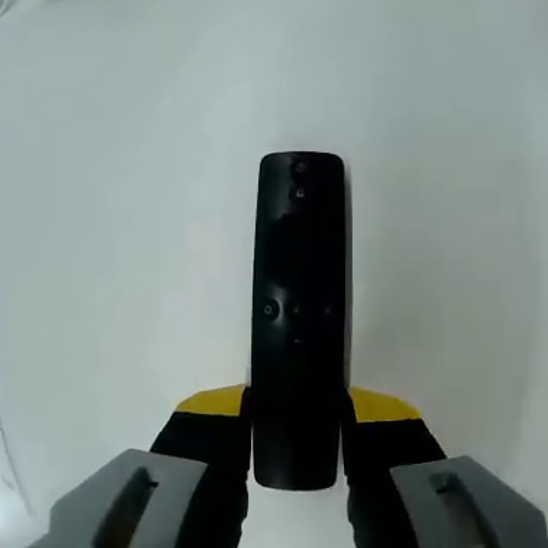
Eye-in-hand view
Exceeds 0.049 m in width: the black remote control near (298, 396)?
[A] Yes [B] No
B
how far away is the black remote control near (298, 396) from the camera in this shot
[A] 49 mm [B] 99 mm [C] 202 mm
B
